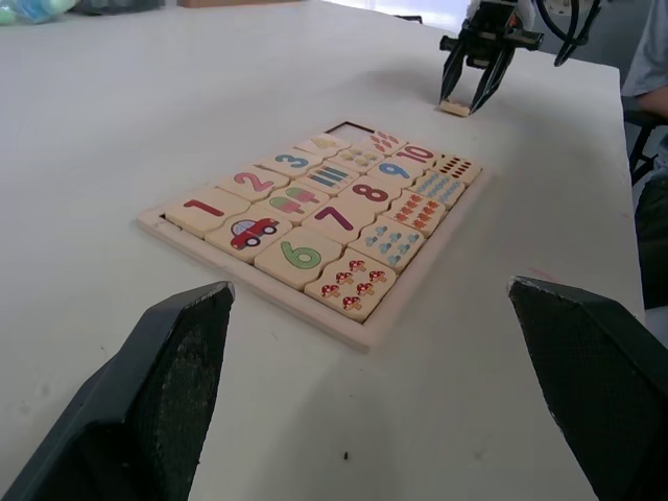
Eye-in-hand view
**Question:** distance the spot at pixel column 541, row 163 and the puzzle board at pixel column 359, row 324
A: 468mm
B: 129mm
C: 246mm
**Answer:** C: 246mm

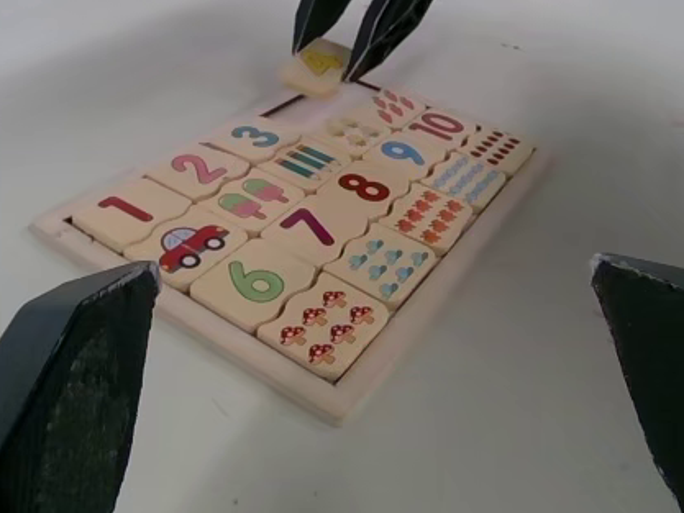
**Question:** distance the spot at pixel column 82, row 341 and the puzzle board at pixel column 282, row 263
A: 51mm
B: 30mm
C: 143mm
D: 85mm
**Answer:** C: 143mm

